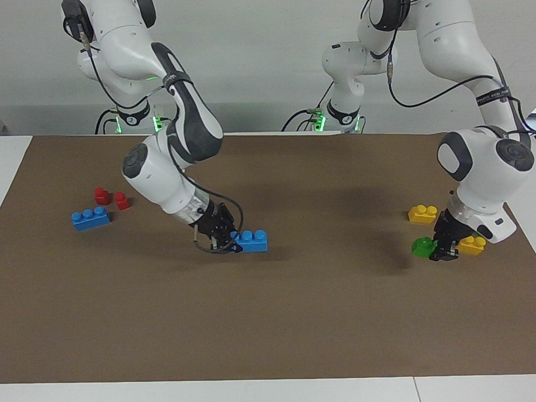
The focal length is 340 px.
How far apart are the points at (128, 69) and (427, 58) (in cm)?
64.9
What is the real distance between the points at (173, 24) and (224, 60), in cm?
28.7
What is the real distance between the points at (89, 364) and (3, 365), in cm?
19.7
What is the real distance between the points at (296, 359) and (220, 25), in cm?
140.4
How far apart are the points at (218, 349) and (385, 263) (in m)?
0.507
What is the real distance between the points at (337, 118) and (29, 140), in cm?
112.7
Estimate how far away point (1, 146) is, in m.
1.187
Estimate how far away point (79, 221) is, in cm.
97.9
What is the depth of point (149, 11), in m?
0.820
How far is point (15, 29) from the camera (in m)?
1.524
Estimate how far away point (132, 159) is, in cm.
62.9
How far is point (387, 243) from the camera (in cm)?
98.9
